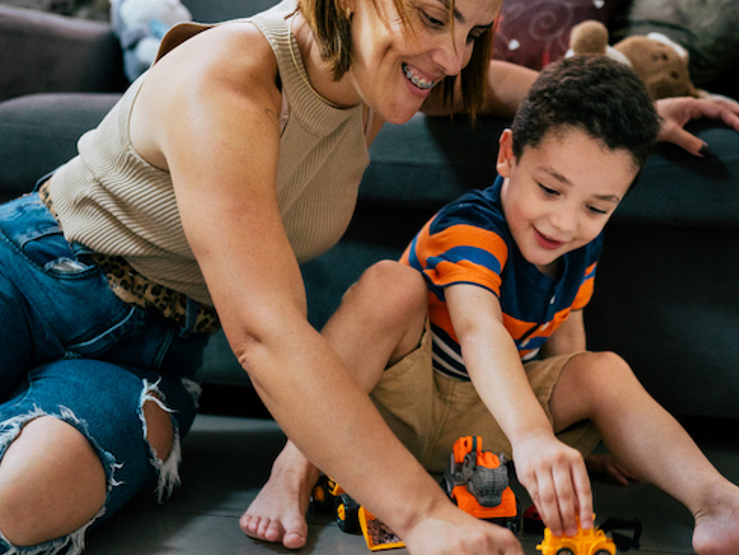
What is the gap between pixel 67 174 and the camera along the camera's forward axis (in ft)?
3.97

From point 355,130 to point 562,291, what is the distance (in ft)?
1.04

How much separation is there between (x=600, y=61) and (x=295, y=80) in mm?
372

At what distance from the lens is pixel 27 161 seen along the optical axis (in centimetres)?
155

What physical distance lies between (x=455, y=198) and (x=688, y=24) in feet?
1.92

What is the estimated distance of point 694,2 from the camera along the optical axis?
1.67 meters

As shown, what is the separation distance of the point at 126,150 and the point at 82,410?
0.27m

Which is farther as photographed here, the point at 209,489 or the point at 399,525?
the point at 209,489

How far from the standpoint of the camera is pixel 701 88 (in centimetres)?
169

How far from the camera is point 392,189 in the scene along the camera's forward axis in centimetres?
142

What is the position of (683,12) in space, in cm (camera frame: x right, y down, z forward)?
(53, -45, 168)

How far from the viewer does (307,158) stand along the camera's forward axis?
1106 millimetres

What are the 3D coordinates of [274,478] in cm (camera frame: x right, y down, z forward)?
(-11, 23, 118)

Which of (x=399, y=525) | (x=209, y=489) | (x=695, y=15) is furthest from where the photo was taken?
(x=695, y=15)

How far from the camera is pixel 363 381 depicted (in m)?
1.18

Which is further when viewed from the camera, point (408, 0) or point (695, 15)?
point (695, 15)

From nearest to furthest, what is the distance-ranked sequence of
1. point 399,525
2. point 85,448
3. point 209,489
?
point 399,525, point 85,448, point 209,489

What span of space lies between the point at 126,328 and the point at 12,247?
156 mm

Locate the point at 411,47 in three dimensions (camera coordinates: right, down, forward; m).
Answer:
(0.04, -0.21, 0.92)

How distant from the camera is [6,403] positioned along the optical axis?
109 centimetres

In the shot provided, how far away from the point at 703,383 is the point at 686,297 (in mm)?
123

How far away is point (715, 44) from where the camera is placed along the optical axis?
5.34 ft

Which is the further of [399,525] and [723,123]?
[723,123]
